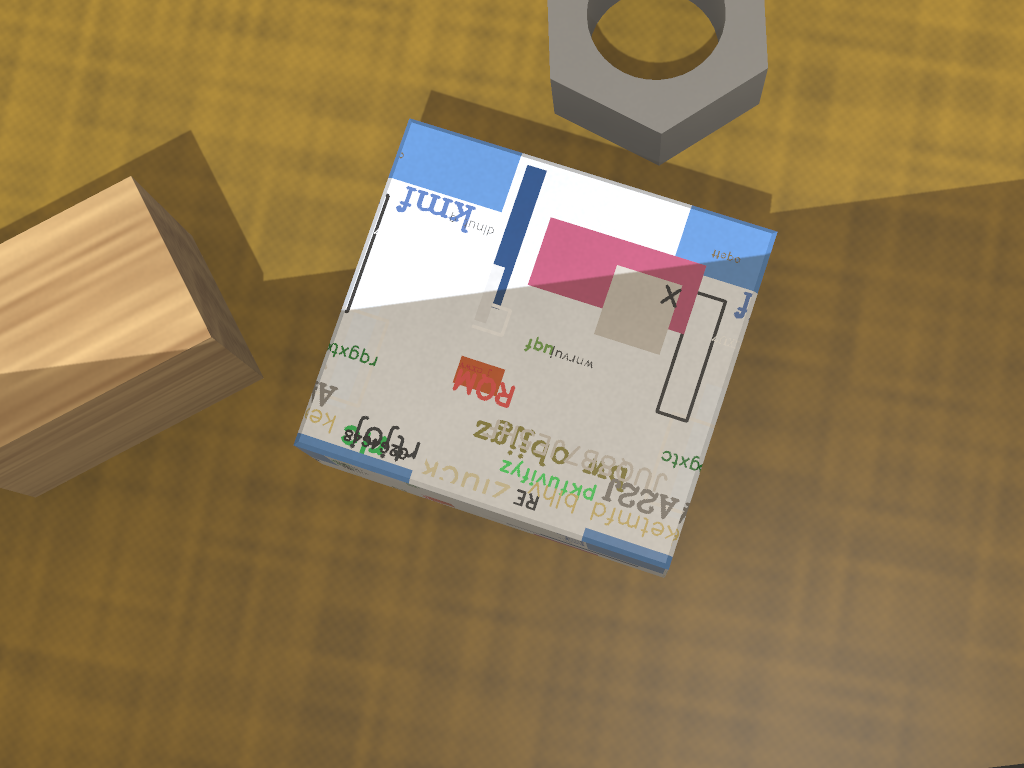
Prompt: Tell me the distance between the box at column 536, row 346 and point column 222, row 361. In cm, please. Round it. Just the number.
Response: 5

Prompt: Need depth of the box at column 536, row 346 from the camera. In cm, please. Round it. Just the number.
Response: 29

Prompt: What's the depth to point column 563, row 224, in cm? Round it. Just the number.
Response: 29

Prompt: What's the camera's distance to point column 222, row 361, in cm? Round it. Just the number.
Response: 30

Prompt: Check if point column 14, row 411 is closer to camera than point column 396, row 147. True or false?
Response: True.

Prompt: What distance is there between point column 14, row 411 and point column 559, row 247, in cm? Round it. Just the number.
Response: 9

Prompt: what is distance of point column 661, row 718 to the camera
In cm, please. Round it. Just the number.
Response: 31

